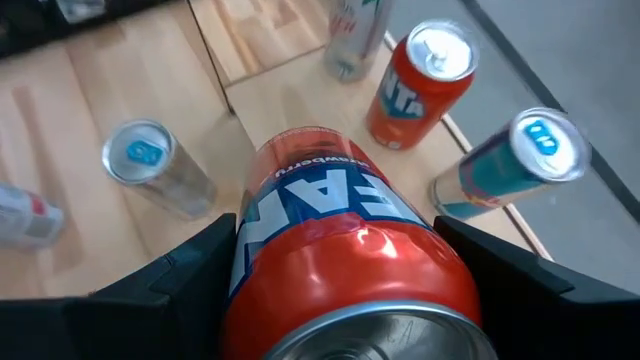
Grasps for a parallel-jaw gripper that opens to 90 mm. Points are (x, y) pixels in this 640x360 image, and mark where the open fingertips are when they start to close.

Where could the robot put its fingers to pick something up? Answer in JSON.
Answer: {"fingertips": [[119, 200], [187, 133]]}

